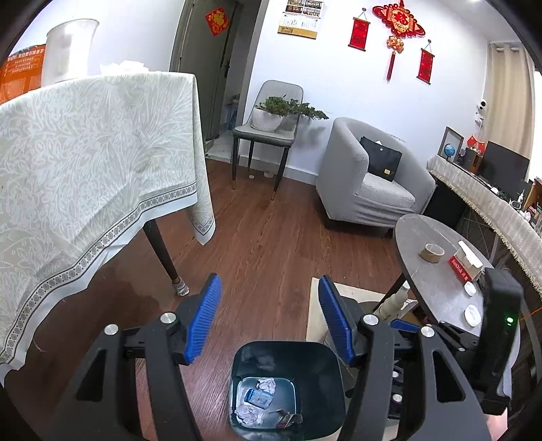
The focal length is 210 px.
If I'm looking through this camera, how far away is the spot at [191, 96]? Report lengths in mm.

About 330 mm

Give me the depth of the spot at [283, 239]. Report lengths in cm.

About 111.5 cm

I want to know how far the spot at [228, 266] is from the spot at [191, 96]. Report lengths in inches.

About 27.9 in

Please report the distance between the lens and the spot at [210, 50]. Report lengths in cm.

About 166.1 cm

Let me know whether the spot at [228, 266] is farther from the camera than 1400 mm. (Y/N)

N

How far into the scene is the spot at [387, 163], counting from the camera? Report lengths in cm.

About 123.0 cm

